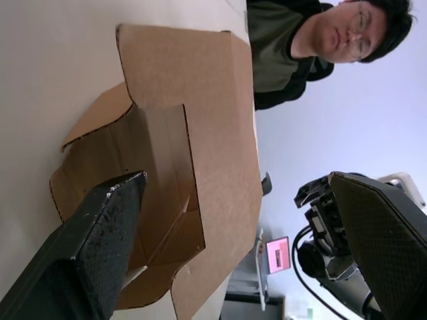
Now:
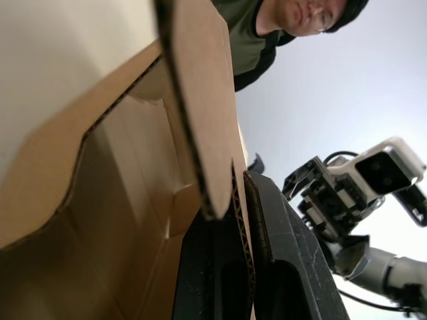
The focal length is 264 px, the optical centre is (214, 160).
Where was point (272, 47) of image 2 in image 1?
[304, 72]
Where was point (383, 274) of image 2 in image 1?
[366, 297]
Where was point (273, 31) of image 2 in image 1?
[307, 56]
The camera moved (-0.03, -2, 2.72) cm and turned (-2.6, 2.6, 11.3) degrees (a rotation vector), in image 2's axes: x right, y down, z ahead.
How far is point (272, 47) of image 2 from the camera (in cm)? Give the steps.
In image 1: (304, 72)
Lens distortion: small
With the camera's turn undone = (304, 72) rotated by (2.6, -2.6, -11.3) degrees = (272, 45)
Shift in y = 45 − 47 = -2 px, too small to triangulate
Depth by eye ≈ 91.0 cm
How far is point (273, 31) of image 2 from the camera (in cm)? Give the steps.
In image 1: (307, 56)
Lens distortion: small
With the camera's turn undone = (307, 56) rotated by (2.6, -2.6, -11.3) degrees = (272, 28)
Shift in y = 28 − 31 = -3 px, too small to triangulate
Depth by eye ≈ 88.3 cm
